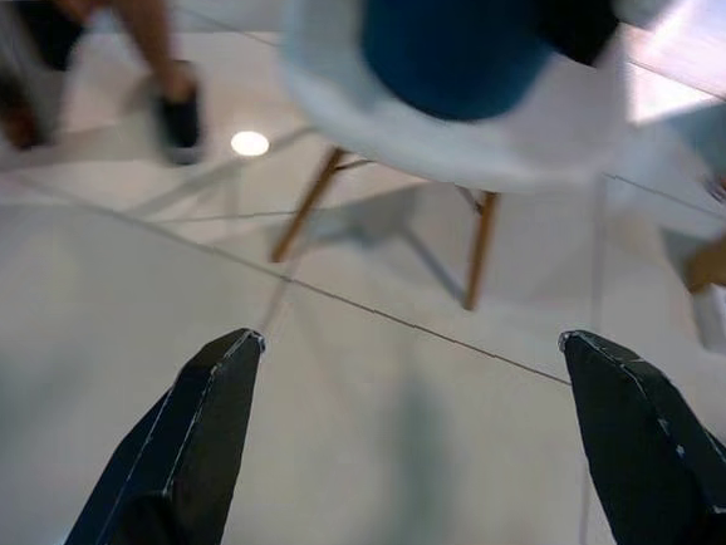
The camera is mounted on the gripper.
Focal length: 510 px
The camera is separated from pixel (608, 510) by 8.5 cm.
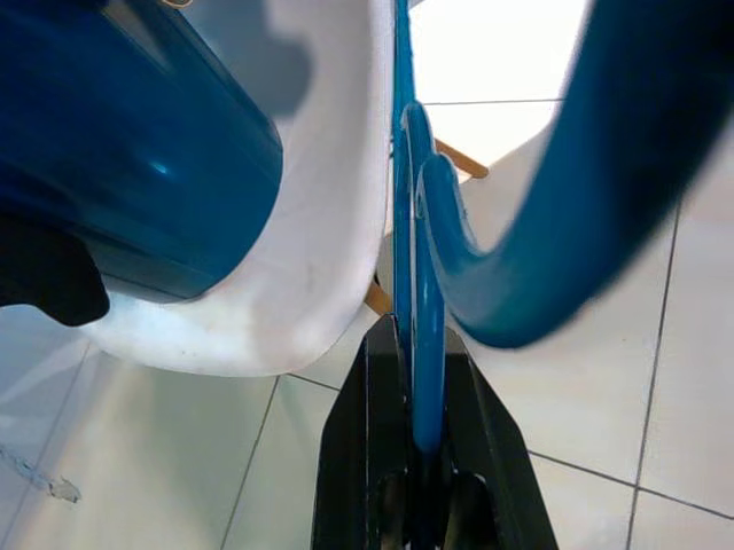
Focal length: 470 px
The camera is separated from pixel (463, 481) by 6.3 cm.
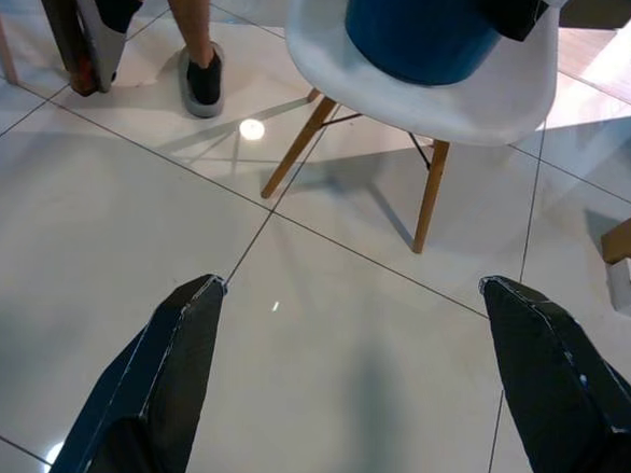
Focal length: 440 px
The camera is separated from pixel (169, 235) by 85.5 cm.
